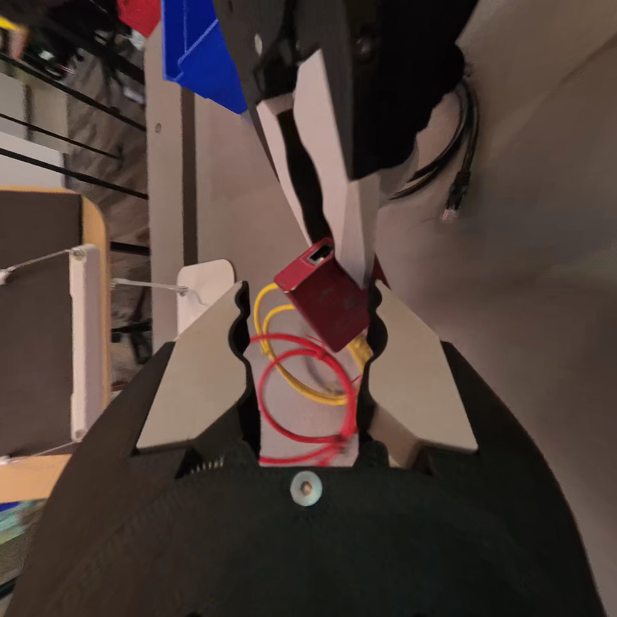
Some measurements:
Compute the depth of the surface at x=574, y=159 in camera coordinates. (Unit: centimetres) 18 cm
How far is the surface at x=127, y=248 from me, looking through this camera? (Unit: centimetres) 175 cm
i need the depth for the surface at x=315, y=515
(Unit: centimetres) 5 cm
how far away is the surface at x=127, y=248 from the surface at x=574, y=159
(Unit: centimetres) 214 cm
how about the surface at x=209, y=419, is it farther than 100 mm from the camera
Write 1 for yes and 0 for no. 0
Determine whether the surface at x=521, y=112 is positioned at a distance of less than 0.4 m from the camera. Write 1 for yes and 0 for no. 1
